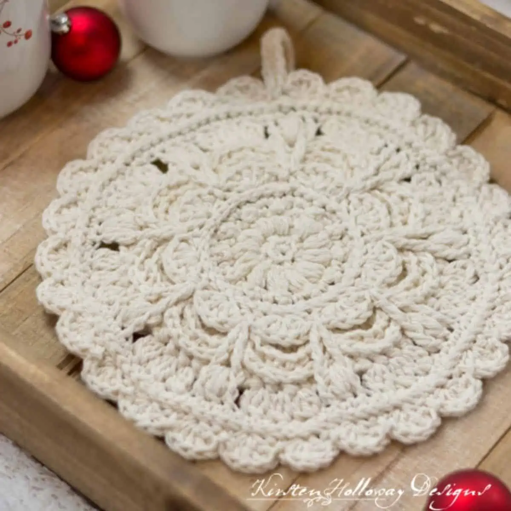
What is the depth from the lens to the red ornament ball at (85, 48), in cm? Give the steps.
Opposite edges: (85, 6), (85, 81)
Actual span parallel to the image plane ≈ 3.9 cm
Apparent span = 81 − 6 = 75 px
Focal length ≈ 1370 px
Distance = focal length × actual span ÷ apparent span = 1370 × 3.9 ÷ 75 = 71.2 cm
